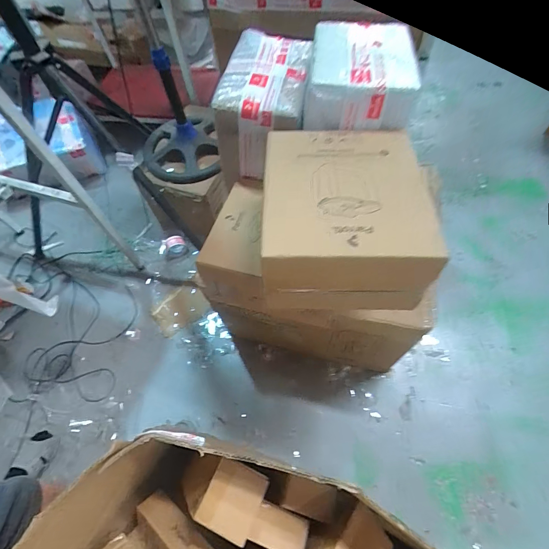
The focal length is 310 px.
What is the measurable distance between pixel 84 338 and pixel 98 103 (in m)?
0.91

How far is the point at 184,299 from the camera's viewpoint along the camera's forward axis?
1.32 m

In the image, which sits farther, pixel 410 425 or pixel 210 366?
pixel 210 366

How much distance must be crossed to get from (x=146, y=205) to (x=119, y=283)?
40.1 centimetres

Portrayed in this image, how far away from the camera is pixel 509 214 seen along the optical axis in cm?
139.0

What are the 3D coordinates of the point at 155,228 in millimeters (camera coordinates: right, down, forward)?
(-570, -223, 1504)

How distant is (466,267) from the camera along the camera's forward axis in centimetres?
129.8

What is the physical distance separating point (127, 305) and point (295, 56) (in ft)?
3.67

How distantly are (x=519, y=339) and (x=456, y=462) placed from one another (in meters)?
0.52

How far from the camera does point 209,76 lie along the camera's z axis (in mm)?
1870

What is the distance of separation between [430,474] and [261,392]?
1.935ft

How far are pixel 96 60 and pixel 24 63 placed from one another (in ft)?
5.08

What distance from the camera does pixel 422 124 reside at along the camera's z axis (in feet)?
5.99

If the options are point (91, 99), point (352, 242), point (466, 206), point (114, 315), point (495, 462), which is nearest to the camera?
point (352, 242)

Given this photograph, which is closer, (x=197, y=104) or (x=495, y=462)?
(x=495, y=462)

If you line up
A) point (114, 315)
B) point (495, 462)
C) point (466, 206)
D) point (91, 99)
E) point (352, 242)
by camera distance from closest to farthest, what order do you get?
point (352, 242), point (495, 462), point (91, 99), point (114, 315), point (466, 206)

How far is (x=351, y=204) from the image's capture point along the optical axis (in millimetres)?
502

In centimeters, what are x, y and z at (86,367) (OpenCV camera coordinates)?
(-73.3, 36.2, 121.8)

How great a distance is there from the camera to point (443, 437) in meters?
1.02

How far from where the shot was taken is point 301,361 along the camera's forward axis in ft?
3.75

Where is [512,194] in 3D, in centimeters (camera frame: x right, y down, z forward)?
(108.6, -36.3, 142.9)

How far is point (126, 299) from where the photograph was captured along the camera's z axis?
1.36m

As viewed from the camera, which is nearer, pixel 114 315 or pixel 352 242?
pixel 352 242
